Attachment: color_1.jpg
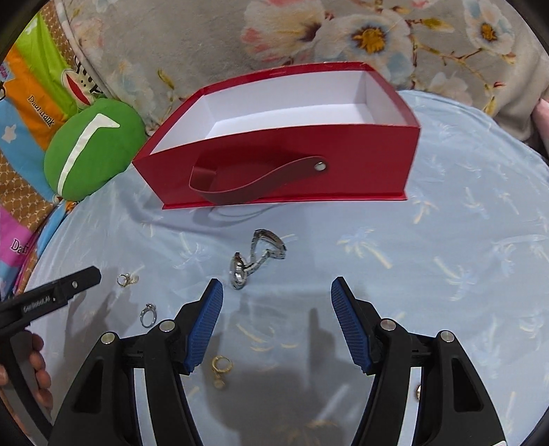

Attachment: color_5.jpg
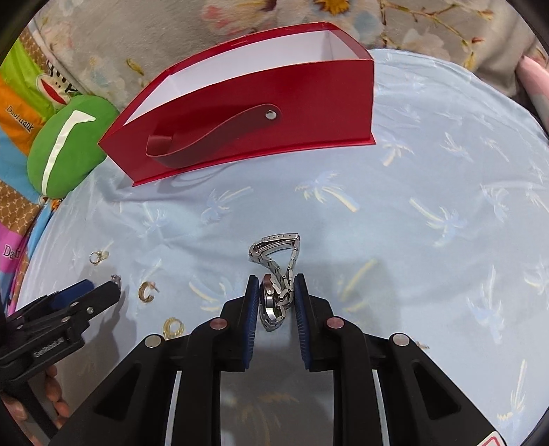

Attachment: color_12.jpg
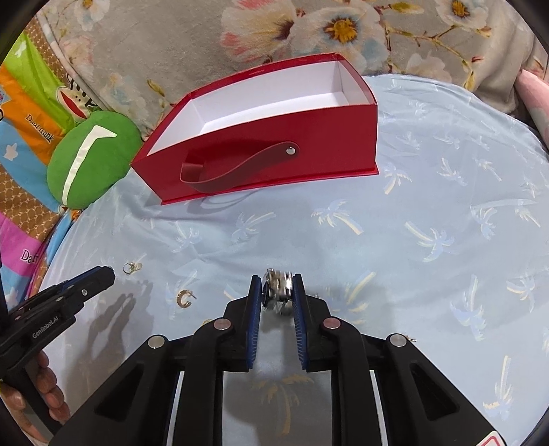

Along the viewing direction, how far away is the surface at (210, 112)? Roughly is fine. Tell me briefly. Estimated at 428 millimetres.
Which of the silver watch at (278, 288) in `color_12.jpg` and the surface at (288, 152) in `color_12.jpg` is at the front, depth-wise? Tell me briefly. The silver watch at (278, 288) in `color_12.jpg` is closest.
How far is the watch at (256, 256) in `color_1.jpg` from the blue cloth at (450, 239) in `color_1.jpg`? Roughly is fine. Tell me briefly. It's about 196 millimetres.
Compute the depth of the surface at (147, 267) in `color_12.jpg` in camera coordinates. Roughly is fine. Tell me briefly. About 233 millimetres from the camera.
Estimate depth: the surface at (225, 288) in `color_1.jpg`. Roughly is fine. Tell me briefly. Maybe 181 millimetres.
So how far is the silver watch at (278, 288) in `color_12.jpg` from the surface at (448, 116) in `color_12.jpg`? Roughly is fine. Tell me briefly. Around 422 millimetres, point to point.
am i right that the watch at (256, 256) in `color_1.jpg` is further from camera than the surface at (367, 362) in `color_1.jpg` yes
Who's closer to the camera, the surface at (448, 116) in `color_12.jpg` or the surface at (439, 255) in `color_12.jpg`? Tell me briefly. Should be the surface at (439, 255) in `color_12.jpg`.
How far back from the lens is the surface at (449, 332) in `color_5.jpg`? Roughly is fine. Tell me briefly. Somewhere near 83 millimetres.
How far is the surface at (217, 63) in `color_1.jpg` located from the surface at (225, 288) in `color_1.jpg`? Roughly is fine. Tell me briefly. About 469 millimetres, straight-line.
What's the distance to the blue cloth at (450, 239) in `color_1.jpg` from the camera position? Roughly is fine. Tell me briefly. It's roughly 164 millimetres from the lens.
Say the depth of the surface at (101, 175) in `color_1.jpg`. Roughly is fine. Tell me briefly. Approximately 453 millimetres.
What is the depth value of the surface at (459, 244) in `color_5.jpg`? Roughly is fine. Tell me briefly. About 113 millimetres.
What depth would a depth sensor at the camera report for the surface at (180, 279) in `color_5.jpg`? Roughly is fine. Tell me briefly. 152 millimetres.
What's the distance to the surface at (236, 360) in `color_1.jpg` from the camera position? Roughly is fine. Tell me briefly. Approximately 135 millimetres.
